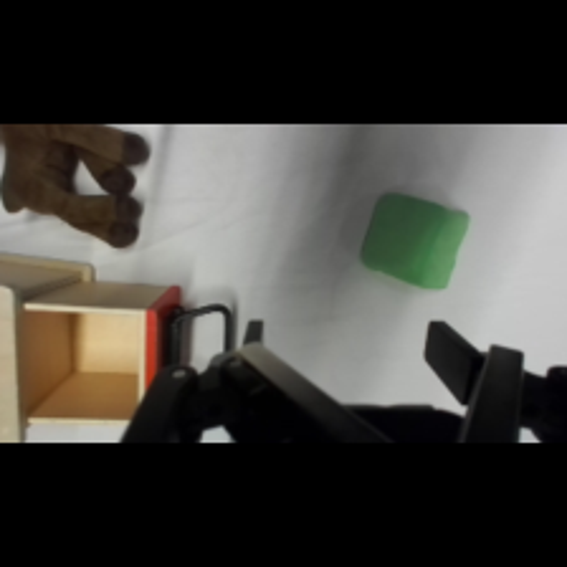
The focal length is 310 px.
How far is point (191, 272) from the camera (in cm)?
34.2
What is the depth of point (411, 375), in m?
0.366
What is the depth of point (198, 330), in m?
0.357
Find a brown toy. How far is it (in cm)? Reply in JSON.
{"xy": [44, 173], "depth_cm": 28.3}
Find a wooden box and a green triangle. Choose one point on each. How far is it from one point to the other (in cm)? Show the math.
Wooden box: at (79, 355), depth ≈ 35.4 cm
Green triangle: at (413, 239), depth ≈ 29.5 cm
Difference in the image plane ≈ 38.3 cm
Depth difference = 35.4 − 29.5 = 5.9 cm
Distance = √(difference in the image plane² + depth difference²) = √(38.3² + 5.9²) = 38.8 cm
